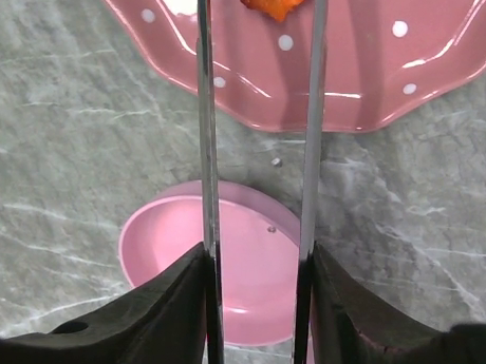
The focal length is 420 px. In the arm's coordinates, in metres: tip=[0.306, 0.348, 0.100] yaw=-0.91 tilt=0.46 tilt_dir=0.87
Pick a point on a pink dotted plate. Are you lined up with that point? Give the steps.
Pink dotted plate: at (422, 18)
Where the gripper would land: (282, 170)
Error right in the picture ≈ 0.062 m
Error up in the picture ≈ 0.076 m
Picture right, in the arm's axes = (cos(yaw), sin(yaw)) = (cos(-0.91), sin(-0.91)) = (0.614, -0.790)
Picture up, in the arm's axes = (-sin(yaw), cos(yaw)) = (0.790, 0.614)
Move = error right · picture right + error up · picture up = 0.062 · (0.614, -0.790) + 0.076 · (0.790, 0.614) = (0.098, -0.002) m
New position = tip + move = (0.306, 0.348) + (0.098, -0.002) = (0.404, 0.346) m
Length of the move = √(0.098² + (-0.002)²) = 0.098 m
Lined up (within 0.02 m)? 0.098 ≥ 0.02, so no
